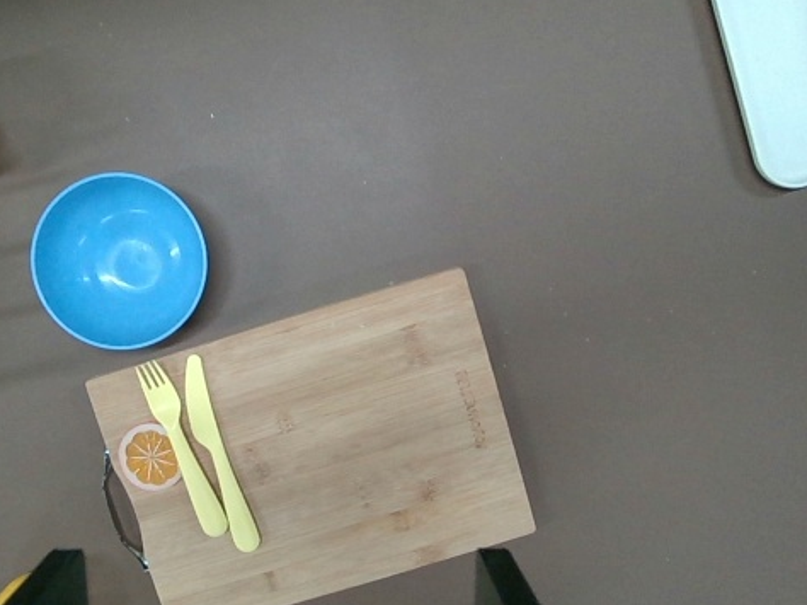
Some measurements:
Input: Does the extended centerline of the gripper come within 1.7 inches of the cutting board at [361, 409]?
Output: no
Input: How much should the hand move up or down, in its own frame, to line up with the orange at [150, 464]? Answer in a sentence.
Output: The up/down move of the end effector in its own frame that lines it up with the orange at [150, 464] is 3.8 inches down.
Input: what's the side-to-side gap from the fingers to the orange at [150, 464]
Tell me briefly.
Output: For the orange at [150, 464]: 5.3 inches left.
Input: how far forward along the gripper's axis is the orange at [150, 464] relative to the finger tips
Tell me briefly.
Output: Estimated 14.9 inches.
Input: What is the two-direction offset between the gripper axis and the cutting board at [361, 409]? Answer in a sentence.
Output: It's 1.6 inches right and 2.0 inches down in the gripper's frame.
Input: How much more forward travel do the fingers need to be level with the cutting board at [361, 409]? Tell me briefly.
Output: Roughly 15.1 inches.
